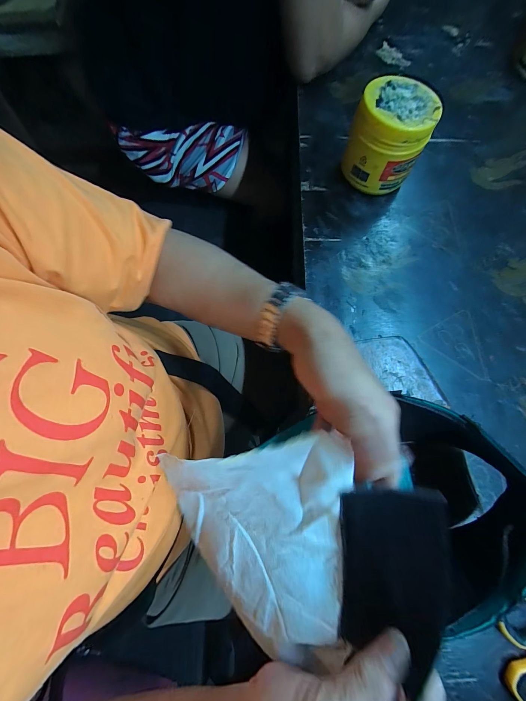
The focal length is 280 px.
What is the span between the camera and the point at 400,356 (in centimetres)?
31.8

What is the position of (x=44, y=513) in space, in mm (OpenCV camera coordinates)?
(-130, 97, 167)

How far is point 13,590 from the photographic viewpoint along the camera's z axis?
144 mm

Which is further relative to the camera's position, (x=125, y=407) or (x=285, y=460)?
(x=125, y=407)

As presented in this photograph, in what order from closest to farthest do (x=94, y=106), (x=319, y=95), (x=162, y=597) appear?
(x=162, y=597) → (x=319, y=95) → (x=94, y=106)

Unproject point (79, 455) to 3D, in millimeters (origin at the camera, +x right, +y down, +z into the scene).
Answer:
(-115, 66, 176)

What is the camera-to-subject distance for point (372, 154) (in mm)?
333

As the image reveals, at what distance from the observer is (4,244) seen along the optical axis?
156 millimetres

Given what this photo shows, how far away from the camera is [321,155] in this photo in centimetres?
41.7

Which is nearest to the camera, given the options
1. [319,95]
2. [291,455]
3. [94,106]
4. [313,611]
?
[291,455]

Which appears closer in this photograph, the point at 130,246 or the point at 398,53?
the point at 130,246

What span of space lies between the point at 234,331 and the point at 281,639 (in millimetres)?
241

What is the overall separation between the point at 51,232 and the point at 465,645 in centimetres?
50.1

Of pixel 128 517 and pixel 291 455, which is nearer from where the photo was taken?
pixel 291 455

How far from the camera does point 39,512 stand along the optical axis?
0.165m

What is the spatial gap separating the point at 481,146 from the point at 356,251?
26.4 centimetres

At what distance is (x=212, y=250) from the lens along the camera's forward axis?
0.892 feet

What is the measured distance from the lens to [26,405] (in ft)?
0.504

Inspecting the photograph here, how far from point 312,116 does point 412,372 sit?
1.337ft

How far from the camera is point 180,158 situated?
1.917 feet

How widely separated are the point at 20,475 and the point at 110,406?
5.9 centimetres

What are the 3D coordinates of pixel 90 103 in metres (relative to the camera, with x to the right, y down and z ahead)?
(-0.648, -0.928, 1.051)

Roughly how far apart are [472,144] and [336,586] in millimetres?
576
